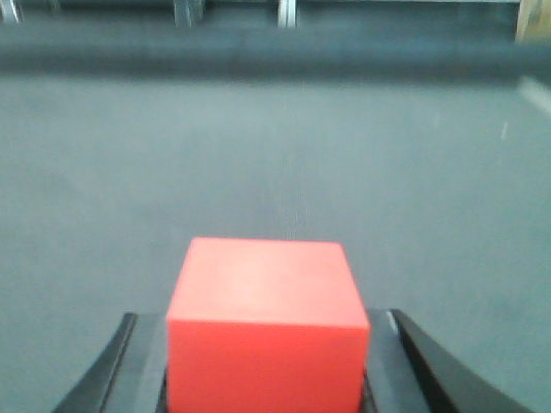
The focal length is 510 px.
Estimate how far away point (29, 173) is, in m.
0.626
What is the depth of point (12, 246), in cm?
50.0
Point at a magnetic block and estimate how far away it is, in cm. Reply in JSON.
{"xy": [266, 332], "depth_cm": 8.4}
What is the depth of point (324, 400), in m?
0.088
